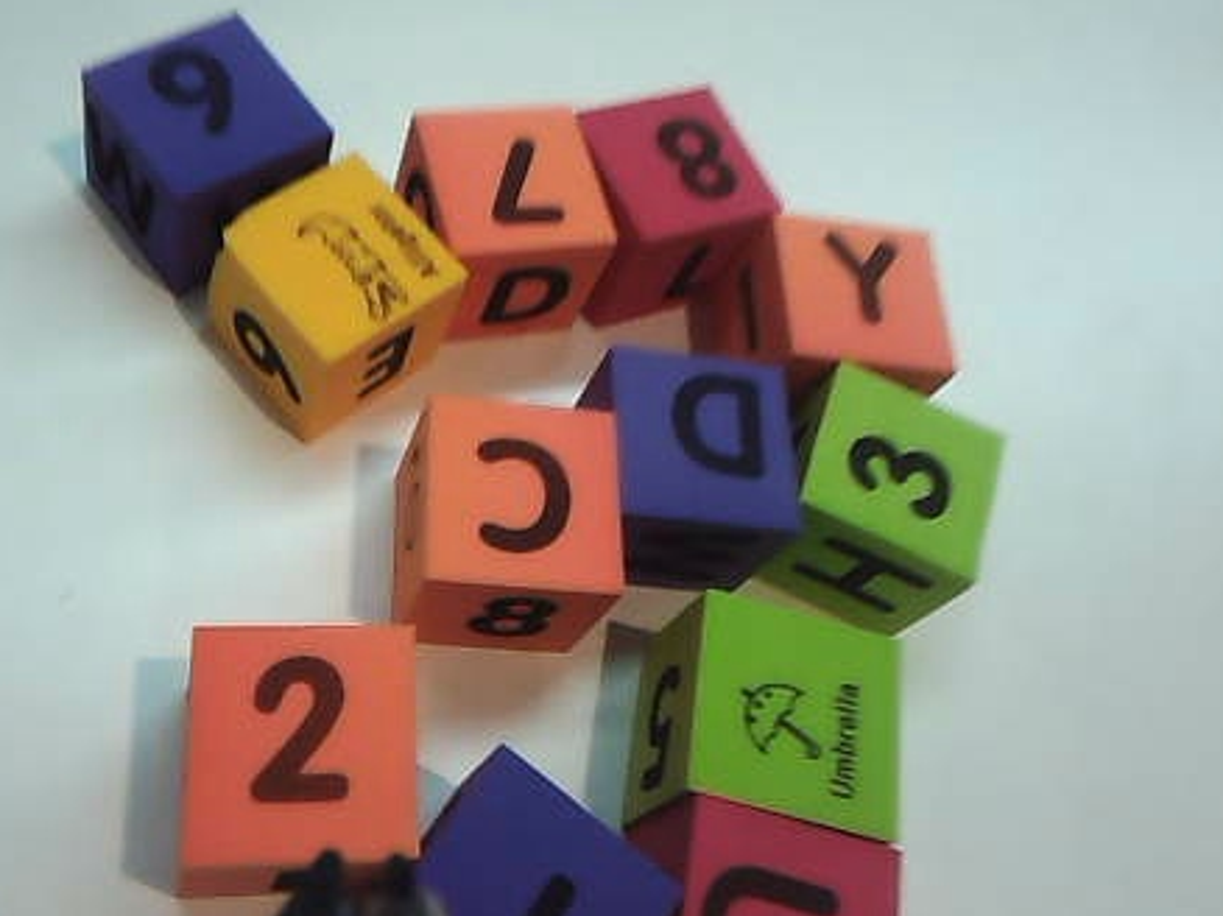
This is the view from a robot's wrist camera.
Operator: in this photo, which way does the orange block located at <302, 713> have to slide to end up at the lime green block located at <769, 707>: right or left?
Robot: Right
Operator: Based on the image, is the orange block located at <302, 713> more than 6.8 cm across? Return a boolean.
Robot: False
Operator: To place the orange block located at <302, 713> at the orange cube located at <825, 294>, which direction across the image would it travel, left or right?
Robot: Right
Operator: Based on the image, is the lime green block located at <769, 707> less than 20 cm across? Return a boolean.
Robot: True
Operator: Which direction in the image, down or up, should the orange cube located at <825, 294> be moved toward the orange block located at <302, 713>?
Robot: Down
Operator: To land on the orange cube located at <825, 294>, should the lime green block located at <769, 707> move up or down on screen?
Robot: Up
